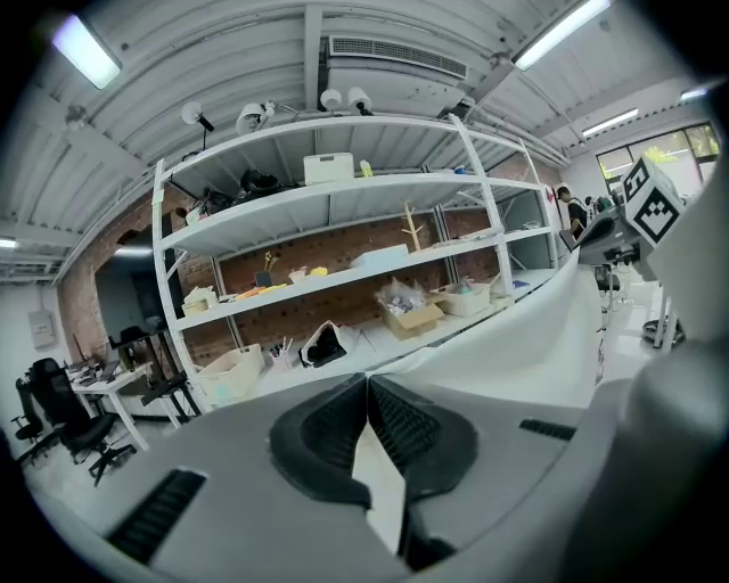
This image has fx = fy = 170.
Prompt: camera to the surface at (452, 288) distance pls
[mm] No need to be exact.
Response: About 1191 millimetres

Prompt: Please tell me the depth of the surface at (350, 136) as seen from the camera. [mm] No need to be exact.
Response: About 829 millimetres

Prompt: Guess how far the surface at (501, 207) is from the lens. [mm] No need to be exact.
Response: About 1592 millimetres

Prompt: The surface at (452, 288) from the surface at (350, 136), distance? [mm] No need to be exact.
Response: About 1235 millimetres

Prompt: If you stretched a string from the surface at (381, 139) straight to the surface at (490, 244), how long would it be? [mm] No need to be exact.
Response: About 976 millimetres

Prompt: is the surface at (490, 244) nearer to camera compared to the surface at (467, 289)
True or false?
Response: True

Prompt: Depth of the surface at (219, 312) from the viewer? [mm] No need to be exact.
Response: About 620 millimetres

